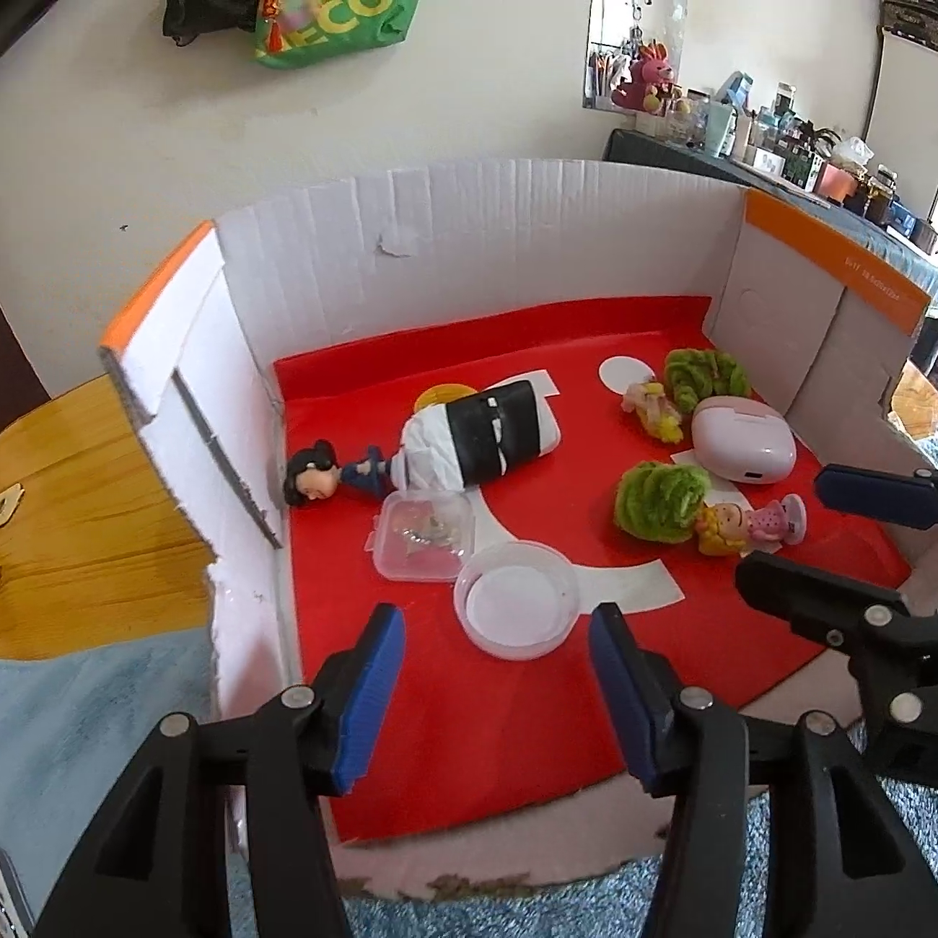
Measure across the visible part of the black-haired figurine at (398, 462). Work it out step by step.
Real size ≈ 11.4 cm
Endpoints: (284, 497), (554, 416)
Size in pixels = sqrt((554 - 284)^2 + (497 - 416)^2) = 282 px
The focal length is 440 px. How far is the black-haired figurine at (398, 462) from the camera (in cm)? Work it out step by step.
Depth = focal length * real size / size in pixels = 440 * 11.4 / 282 = 17.8 cm
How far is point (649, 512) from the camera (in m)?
0.150
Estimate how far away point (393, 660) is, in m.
0.106
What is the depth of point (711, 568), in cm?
15.6
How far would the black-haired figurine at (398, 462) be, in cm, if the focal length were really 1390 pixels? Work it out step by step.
Depth = focal length * real size / size in pixels = 1390 * 11.4 / 282 = 56.2 cm
